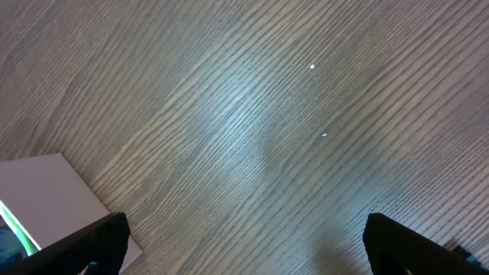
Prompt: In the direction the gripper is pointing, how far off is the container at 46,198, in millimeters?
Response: 156 millimeters

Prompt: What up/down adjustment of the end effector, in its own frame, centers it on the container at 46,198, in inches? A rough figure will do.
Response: 4 inches down

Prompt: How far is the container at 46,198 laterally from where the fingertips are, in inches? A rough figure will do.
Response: 9 inches to the left

